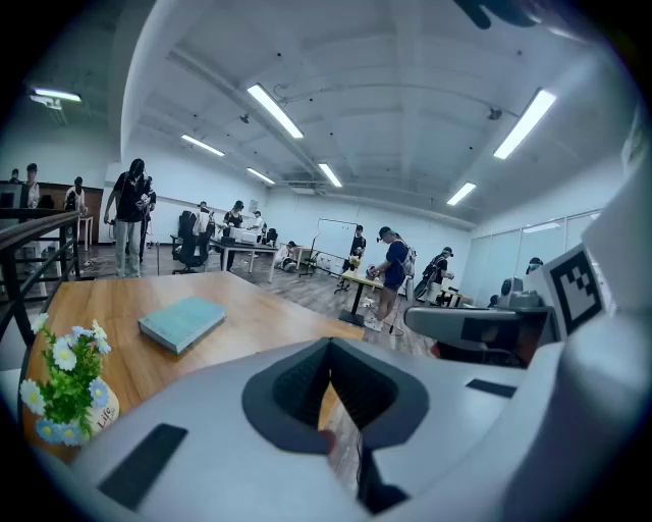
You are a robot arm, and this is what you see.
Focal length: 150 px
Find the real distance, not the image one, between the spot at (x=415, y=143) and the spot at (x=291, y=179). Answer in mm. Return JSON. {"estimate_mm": 4506}
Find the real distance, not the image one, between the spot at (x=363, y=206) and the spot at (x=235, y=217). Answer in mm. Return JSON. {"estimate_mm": 3886}
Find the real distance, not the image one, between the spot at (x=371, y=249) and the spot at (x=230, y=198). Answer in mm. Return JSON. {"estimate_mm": 5560}
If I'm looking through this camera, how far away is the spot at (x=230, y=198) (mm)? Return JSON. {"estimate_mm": 5173}
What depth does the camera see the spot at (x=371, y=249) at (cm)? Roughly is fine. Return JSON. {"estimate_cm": 481}
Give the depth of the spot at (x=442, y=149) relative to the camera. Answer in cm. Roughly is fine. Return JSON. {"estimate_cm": 244}
